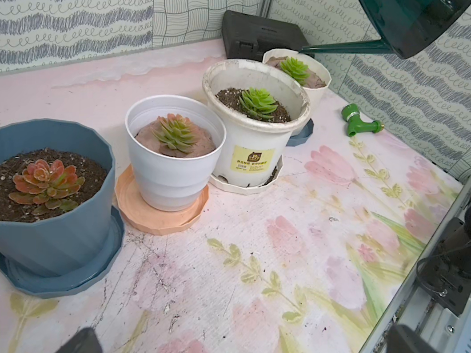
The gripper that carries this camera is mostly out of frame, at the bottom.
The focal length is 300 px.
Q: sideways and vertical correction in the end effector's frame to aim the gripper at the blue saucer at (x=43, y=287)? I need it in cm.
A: Move 22.1 cm left and 16.6 cm down.
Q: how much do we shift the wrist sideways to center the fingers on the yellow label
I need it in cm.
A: Probably 1.1 cm right.
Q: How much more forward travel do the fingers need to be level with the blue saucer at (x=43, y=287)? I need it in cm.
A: About 18.0 cm.
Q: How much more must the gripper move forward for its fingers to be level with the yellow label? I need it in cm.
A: Still 35.4 cm.
